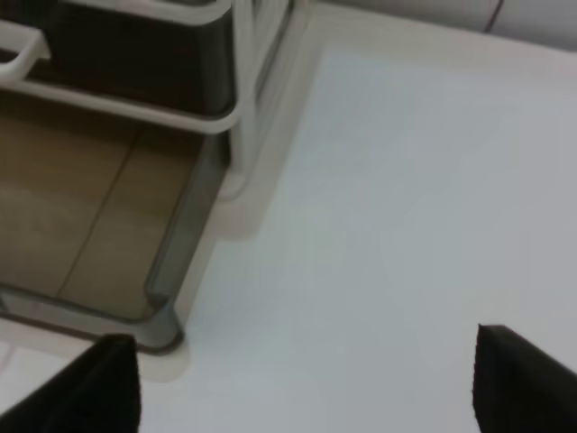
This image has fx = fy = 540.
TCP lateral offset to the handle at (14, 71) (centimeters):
left by 16.5
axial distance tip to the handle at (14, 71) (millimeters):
237
